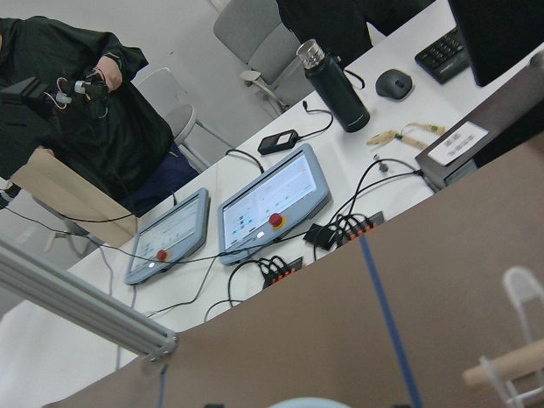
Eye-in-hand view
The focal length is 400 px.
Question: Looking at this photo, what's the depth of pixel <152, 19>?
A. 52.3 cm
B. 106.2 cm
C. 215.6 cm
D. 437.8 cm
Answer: C

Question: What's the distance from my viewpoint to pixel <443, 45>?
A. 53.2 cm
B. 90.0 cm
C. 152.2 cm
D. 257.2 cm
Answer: B

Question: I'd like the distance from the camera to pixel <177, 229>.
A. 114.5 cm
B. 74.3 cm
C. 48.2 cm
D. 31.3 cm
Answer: A

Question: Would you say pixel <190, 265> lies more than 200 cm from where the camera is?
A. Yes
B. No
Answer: B

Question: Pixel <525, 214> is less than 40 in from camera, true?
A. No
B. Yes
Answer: B

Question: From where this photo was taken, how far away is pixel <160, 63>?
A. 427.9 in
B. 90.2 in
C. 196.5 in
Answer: B

